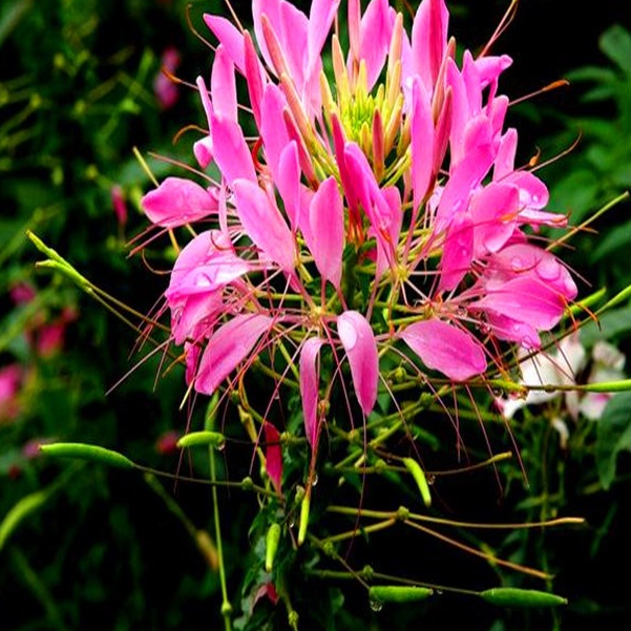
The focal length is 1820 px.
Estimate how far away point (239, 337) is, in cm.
49.0
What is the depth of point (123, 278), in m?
0.816
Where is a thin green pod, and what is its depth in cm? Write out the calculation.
Pixel: (87, 454)
Edges: (40, 445), (135, 464)
Apparent span = √((135 - 40)² + (464 - 445)²) = 97 px
Actual span ≈ 2.5 cm
Depth = focal length × actual span / apparent span = 1820 × 2.5 / 97 = 46.9 cm
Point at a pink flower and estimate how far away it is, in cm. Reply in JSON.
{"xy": [353, 203], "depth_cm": 48.6}
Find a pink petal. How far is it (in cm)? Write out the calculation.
Pixel: (421, 144)
Edges: (416, 208), (419, 79)
Apparent span = √((419 - 416)² + (208 - 79)²) = 129 px
Actual span ≈ 3.4 cm
Depth = focal length × actual span / apparent span = 1820 × 3.4 / 129 = 48.0 cm
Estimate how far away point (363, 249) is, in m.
0.506
